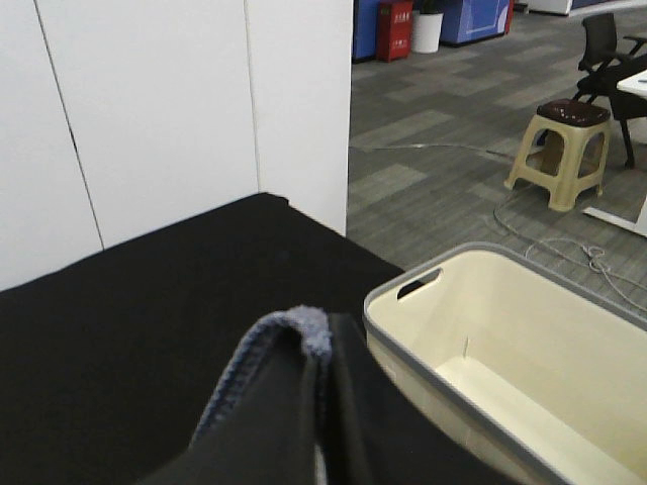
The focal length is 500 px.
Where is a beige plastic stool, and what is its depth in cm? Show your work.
Location: (563, 141)
Edge pixels: (549, 197), (587, 103)
Size in the image = sqrt((587 - 549)^2 + (197 - 103)^2) = 101 px
Actual size: about 52.1 cm
Distance = focal length * actual size / size in the image = 500 * 52.1 / 101 = 257.9 cm
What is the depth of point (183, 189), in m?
1.136
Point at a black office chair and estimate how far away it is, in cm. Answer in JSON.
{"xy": [606, 41], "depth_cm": 283.5}
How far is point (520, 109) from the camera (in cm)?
374.0
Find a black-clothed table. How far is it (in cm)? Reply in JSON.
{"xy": [132, 334], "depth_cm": 83.2}
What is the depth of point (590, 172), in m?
2.533
